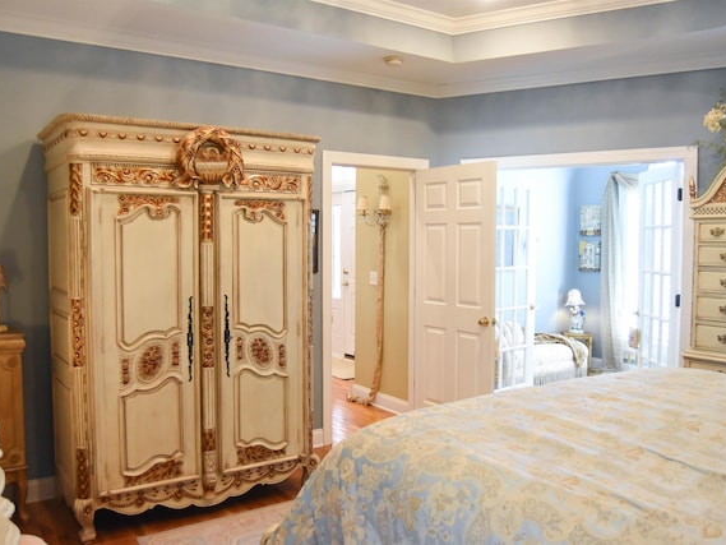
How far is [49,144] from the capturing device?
3.26m

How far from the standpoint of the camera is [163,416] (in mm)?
3161

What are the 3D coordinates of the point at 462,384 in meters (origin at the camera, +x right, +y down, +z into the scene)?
(0.73, 0.82, 4.58)

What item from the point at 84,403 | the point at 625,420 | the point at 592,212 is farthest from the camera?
the point at 592,212

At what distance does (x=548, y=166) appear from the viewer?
178 inches

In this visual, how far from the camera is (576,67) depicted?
14.0ft

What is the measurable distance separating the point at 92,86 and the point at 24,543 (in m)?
2.62

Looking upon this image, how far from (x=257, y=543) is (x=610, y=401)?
179cm

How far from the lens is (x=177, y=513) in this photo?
3.35 metres

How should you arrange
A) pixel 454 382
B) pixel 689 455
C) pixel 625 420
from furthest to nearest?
1. pixel 454 382
2. pixel 625 420
3. pixel 689 455

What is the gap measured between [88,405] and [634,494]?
246 centimetres

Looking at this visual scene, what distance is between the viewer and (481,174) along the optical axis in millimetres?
4391

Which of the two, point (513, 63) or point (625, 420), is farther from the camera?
point (513, 63)

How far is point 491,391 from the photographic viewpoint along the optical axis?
440cm

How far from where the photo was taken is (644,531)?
135cm

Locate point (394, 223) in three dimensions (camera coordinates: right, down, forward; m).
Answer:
(0.27, -0.41, 5.30)

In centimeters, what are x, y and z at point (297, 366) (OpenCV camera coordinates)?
(-37, 53, 355)

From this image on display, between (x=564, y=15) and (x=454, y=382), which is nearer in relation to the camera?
(x=564, y=15)

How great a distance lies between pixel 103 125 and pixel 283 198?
97 cm

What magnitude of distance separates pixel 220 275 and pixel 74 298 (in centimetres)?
70

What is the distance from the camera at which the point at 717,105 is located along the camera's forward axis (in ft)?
12.7

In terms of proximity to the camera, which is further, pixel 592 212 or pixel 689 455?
pixel 592 212

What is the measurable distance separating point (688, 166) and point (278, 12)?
2723mm
